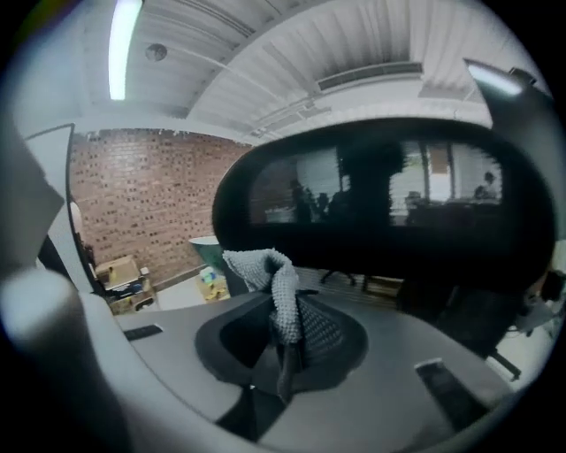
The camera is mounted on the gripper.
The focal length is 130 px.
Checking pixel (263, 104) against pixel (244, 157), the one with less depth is pixel (244, 157).
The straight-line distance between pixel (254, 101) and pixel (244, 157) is 2.69 meters.
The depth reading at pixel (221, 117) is 2.06 meters.
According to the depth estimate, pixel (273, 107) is 2.05 meters from the camera.
